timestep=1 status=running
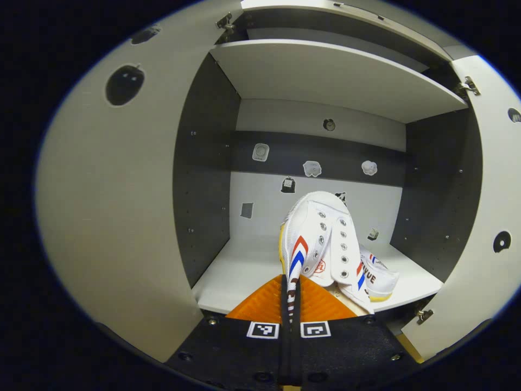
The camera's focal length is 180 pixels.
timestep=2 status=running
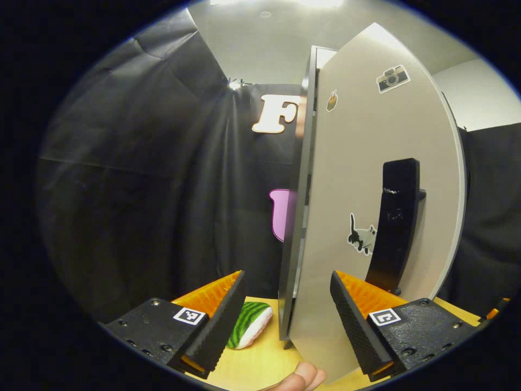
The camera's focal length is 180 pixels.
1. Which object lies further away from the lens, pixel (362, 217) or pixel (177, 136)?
Probably pixel (177, 136).
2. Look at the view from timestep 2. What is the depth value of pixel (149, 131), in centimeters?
Its depth is about 39.5 centimeters.
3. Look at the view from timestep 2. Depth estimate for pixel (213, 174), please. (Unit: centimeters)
Approximately 84.9 centimeters.
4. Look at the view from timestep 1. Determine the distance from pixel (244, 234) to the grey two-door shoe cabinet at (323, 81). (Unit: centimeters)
About 45.1 centimeters.
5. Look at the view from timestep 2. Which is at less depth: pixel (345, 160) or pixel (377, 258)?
I'd say pixel (377, 258).
